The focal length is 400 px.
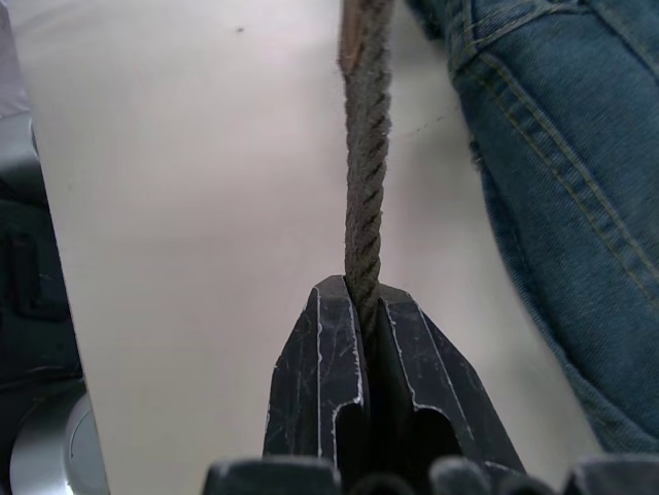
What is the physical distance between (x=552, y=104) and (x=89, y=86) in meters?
0.216

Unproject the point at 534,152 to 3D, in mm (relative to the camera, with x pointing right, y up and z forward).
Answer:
(84, 38, 164)

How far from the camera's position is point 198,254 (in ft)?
0.570

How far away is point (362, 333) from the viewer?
7.7 centimetres

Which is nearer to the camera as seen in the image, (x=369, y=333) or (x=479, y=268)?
(x=369, y=333)

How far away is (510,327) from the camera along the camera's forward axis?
0.160 meters

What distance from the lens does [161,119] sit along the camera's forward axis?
0.193 meters

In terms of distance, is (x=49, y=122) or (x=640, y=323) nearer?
(x=640, y=323)

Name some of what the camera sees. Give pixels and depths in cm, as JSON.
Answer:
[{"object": "braided belt", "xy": [366, 195], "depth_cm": 7.6}]

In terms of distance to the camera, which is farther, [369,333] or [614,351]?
[614,351]

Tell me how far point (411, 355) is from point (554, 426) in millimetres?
119

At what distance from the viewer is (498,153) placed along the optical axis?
0.169 meters

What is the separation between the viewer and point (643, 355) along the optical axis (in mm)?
135

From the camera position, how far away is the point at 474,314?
16.2 cm

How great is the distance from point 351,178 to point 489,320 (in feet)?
0.363

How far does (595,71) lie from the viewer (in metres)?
0.164

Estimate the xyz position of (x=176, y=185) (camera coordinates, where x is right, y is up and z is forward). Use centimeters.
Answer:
(-7.0, 2.7, 18.3)

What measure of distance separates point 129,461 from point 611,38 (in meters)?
0.261
